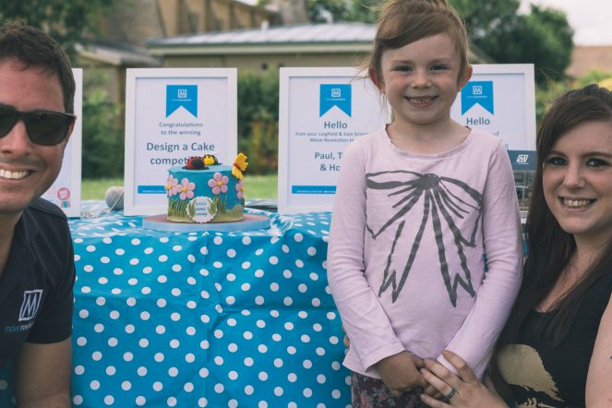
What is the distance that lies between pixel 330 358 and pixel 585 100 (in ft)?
3.16

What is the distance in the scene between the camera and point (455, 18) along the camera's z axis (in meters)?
2.02

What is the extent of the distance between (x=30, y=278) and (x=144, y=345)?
474mm

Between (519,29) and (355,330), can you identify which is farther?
(519,29)

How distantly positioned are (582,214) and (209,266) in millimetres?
1039

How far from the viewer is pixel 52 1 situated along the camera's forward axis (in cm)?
1819

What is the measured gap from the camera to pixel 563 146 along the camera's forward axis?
5.99 feet

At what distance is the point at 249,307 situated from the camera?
2.33 m

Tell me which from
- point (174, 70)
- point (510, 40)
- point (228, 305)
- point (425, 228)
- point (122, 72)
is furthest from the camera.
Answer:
point (510, 40)

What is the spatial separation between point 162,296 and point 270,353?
0.34m

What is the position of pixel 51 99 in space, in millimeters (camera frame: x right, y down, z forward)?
(-549, -226, 1754)

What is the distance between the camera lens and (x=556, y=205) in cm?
185

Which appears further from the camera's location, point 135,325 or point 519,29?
point 519,29

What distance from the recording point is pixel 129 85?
2740 millimetres

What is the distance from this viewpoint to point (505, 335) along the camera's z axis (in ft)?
6.29

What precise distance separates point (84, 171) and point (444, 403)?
43.8 feet

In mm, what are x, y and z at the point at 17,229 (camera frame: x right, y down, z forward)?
(-679, 60, 1917)

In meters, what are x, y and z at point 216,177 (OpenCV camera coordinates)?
(-0.27, -0.08, 2.47)

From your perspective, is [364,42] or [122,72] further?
[122,72]

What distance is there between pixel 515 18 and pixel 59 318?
141 feet

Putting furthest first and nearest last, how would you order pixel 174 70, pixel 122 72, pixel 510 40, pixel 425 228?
pixel 510 40, pixel 122 72, pixel 174 70, pixel 425 228

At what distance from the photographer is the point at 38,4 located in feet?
59.1

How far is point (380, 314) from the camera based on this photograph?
194cm
